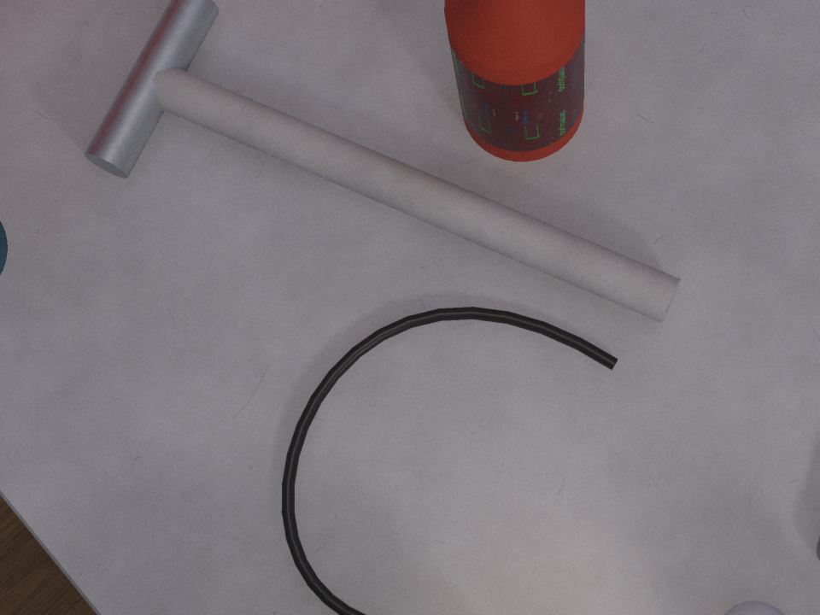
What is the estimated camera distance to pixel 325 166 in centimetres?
79.8

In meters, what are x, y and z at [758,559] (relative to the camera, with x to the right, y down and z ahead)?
(0.174, 0.125, 0.738)

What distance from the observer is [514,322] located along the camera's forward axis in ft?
2.56

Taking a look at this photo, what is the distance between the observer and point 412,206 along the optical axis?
78.7cm

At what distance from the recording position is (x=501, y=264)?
2.609 ft

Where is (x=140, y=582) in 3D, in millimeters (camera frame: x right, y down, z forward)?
(-139, 142, 768)

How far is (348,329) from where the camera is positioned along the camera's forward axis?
2.605ft

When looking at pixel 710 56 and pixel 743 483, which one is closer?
pixel 743 483

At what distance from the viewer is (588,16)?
0.83 meters

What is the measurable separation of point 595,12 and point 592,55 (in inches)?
1.03

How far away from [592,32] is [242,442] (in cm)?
29.7

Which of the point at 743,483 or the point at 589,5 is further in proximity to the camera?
the point at 589,5

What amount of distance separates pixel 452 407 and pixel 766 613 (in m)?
0.19

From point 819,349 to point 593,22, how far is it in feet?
0.72

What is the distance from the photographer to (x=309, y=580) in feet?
2.47

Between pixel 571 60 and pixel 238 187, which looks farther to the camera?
pixel 238 187

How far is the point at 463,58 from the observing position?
0.71m

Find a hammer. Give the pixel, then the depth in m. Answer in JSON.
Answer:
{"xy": [350, 166], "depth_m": 0.793}
